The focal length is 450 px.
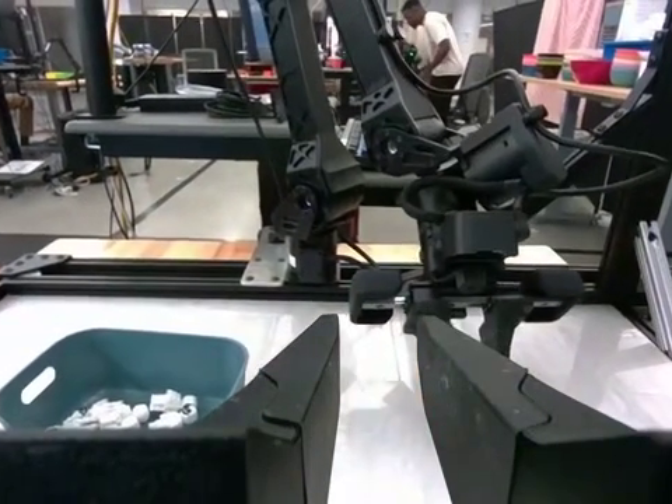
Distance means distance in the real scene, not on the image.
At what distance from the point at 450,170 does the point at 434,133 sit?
0.145 feet

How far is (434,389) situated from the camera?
0.090m

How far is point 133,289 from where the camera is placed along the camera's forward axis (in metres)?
0.526

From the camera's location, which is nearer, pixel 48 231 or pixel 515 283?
pixel 515 283

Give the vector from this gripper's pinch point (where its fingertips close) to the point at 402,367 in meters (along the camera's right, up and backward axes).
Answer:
(0.050, -0.085, -0.304)

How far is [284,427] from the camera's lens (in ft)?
0.189

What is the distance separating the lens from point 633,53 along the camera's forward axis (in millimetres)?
2015

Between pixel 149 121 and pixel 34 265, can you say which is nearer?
pixel 34 265

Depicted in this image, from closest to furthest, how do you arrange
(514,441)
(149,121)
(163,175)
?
(514,441), (149,121), (163,175)

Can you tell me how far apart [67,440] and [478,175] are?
351 millimetres

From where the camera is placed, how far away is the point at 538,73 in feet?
8.688

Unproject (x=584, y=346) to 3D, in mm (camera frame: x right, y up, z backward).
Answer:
(248, -94, -447)

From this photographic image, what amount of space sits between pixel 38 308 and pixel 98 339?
195 millimetres

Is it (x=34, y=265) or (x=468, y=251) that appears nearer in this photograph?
(x=468, y=251)

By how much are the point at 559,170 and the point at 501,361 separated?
28.7 cm

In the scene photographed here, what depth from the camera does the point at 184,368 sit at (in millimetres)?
359

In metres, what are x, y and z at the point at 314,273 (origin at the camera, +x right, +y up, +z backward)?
(-0.025, -0.025, -0.521)

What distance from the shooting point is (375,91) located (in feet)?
1.349

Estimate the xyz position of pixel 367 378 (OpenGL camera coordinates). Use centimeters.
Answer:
(2.8, -11.1, -39.8)

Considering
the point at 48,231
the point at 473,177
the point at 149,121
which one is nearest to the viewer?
the point at 473,177

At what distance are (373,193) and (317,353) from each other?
72.6cm

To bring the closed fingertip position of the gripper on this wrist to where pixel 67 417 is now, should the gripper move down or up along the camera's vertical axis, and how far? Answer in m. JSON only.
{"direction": "down", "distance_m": 0.101}

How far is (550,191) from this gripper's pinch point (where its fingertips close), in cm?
27.0

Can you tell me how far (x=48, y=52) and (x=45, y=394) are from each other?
457.2 cm

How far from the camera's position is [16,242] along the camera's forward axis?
8.797 ft

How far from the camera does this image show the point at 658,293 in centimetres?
45.9

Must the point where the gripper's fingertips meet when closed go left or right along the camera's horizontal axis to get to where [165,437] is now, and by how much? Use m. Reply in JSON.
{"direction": "left", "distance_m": 0.024}
